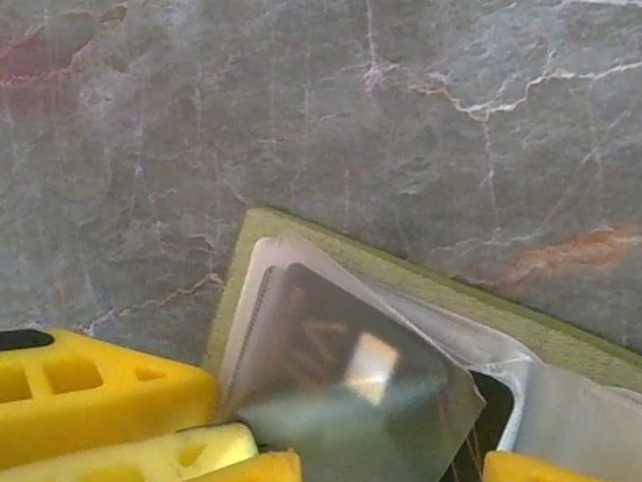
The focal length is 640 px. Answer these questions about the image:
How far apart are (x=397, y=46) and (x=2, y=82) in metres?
0.145

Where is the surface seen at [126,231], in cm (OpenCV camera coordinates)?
(-5.1, -0.2, 17.6)

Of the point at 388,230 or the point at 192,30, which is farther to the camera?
the point at 192,30

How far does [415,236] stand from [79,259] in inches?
4.22

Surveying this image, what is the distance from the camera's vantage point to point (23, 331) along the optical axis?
14.1cm

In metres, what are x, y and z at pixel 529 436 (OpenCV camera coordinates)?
(0.034, 0.032, 0.100)

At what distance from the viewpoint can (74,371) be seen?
0.136 metres

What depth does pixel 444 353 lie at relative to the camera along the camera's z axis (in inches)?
4.33

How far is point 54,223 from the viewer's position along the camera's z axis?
0.196 metres

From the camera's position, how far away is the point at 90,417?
12.7cm

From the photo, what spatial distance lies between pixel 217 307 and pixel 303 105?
52mm

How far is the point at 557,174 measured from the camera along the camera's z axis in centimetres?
10.8

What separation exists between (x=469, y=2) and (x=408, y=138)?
0.028 m

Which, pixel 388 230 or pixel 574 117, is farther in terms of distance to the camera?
pixel 388 230

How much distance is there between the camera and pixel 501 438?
4.04 inches

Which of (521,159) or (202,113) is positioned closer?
(521,159)

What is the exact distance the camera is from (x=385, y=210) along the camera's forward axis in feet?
0.424
